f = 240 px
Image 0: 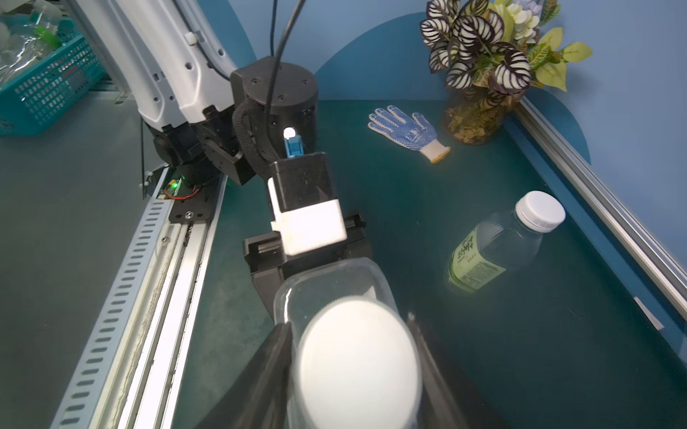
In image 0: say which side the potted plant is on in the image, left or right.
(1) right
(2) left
1
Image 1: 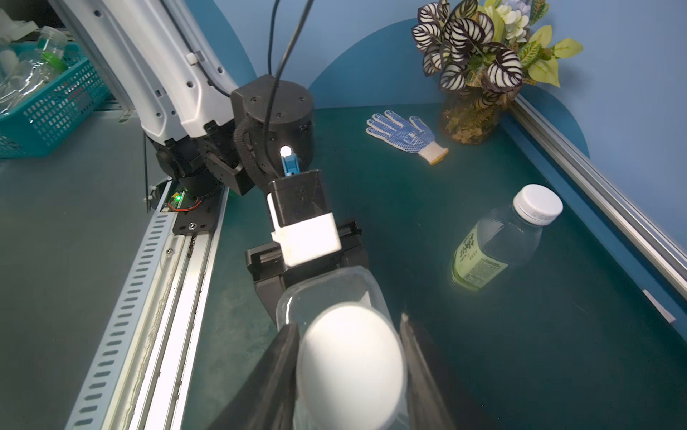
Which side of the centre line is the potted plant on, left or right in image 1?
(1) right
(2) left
1
